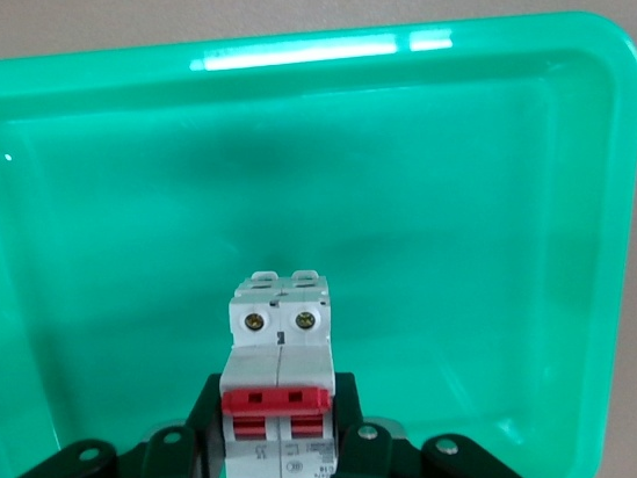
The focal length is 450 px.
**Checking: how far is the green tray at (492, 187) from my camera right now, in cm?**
23.2 cm

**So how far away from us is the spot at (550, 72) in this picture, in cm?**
20.9 cm

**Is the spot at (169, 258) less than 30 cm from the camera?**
yes

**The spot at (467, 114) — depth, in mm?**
220 mm

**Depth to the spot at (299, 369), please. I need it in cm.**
14.4 cm

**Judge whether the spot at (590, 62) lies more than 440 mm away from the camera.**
no

